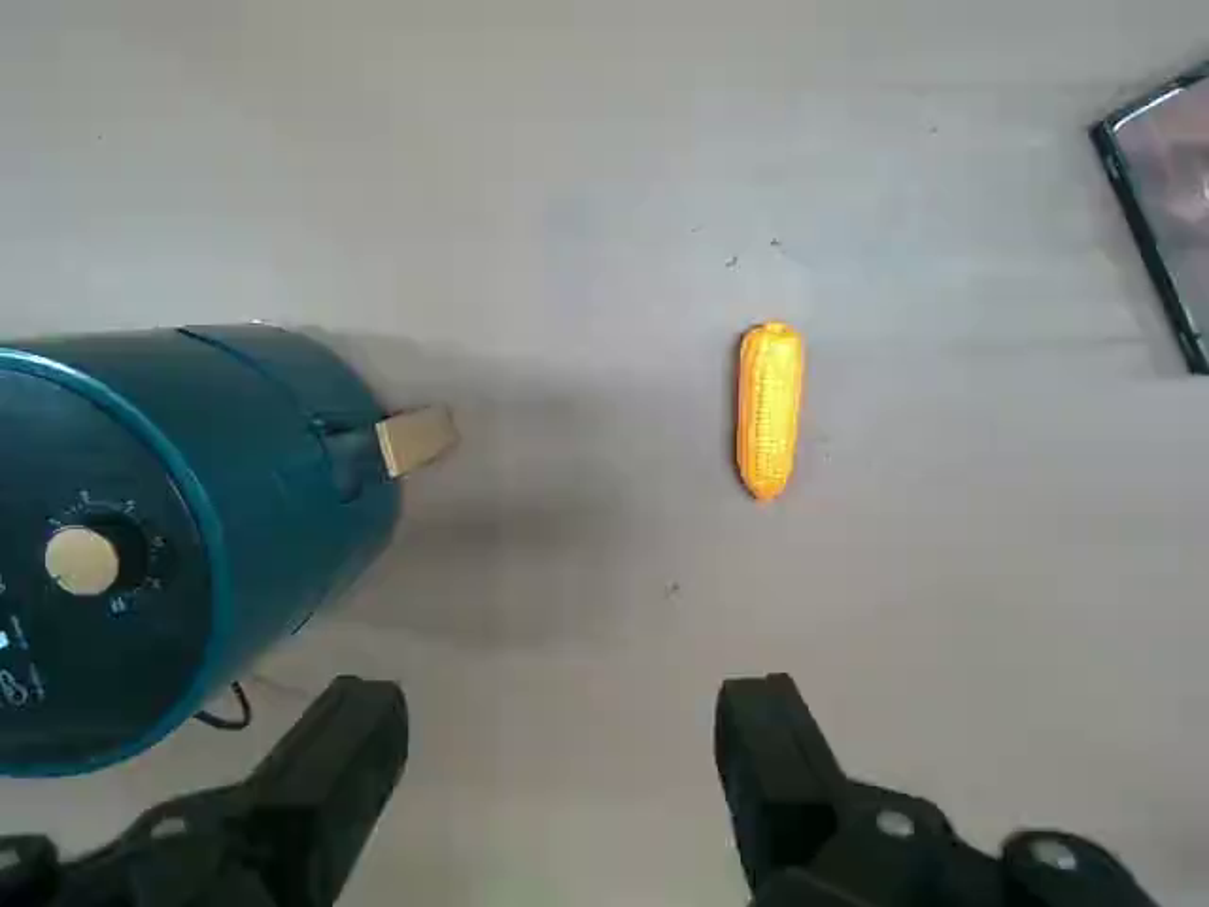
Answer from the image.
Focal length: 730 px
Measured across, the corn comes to 0.043 m.
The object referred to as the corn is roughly 0.133 m long.
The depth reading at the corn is 0.531 m.
